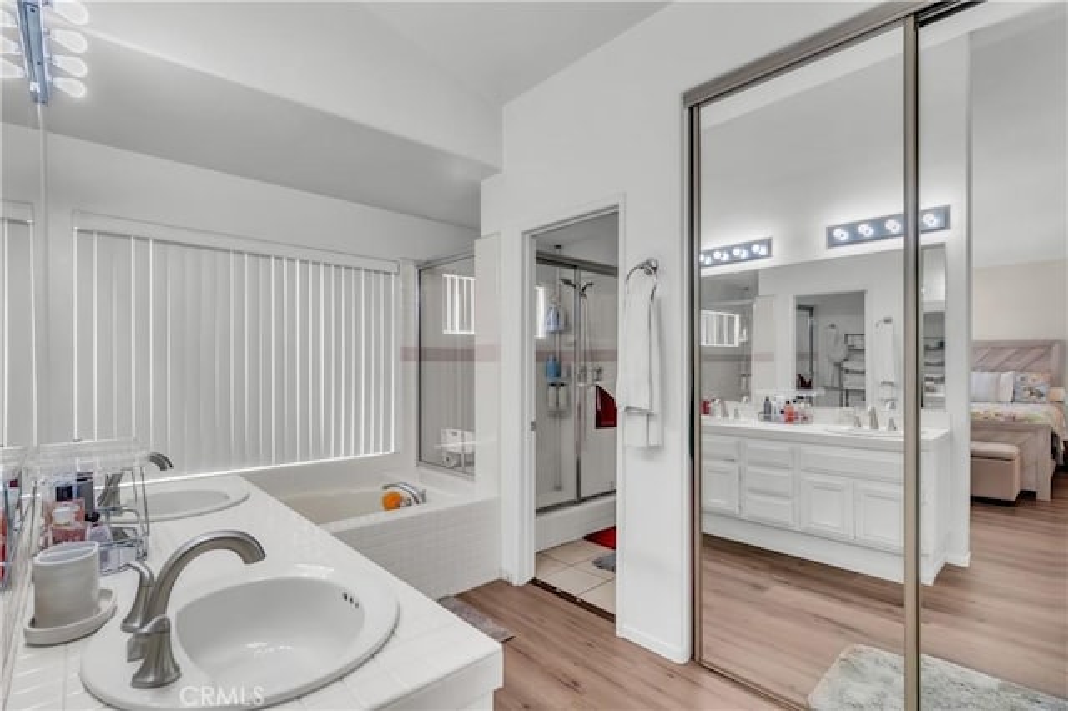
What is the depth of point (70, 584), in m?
0.99
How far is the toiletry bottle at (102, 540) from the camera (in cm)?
130.0
